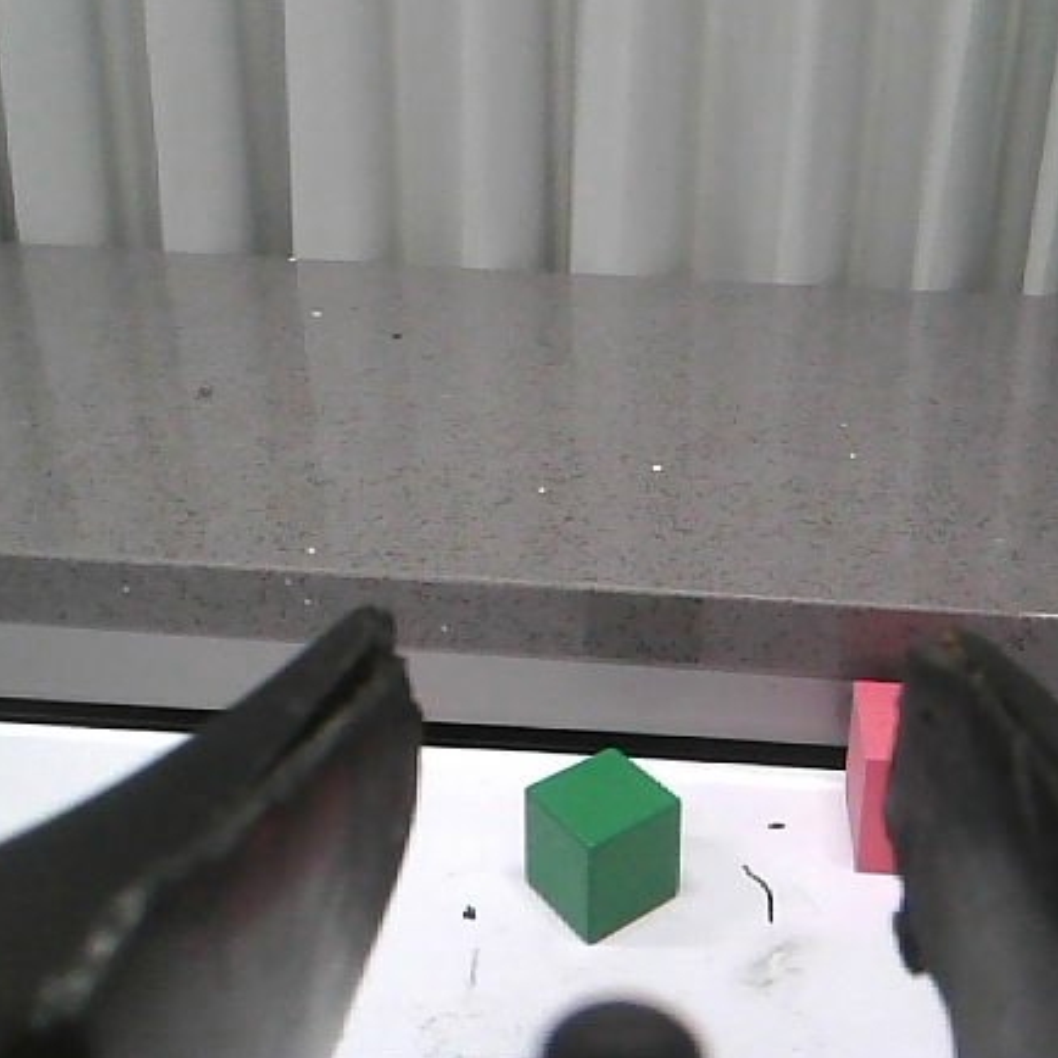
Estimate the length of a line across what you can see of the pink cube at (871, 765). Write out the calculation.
Real span ≈ 8.4 cm
Edge pixels: (868, 871), (875, 681)
Span in pixels = √((875 − 868)² + (871 − 681)²) = 190 px
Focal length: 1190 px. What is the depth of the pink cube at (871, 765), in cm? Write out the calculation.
Distance = focal length × real span ÷ span in pixels = 1190 × 8.4 ÷ 190 = 52.6 cm
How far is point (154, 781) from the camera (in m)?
0.078
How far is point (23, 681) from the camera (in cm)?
62.4
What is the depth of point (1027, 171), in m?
1.140
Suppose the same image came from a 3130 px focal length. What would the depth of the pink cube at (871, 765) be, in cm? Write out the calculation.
Distance = focal length × real span ÷ span in pixels = 3130 × 8.4 ÷ 190 = 138.4 cm
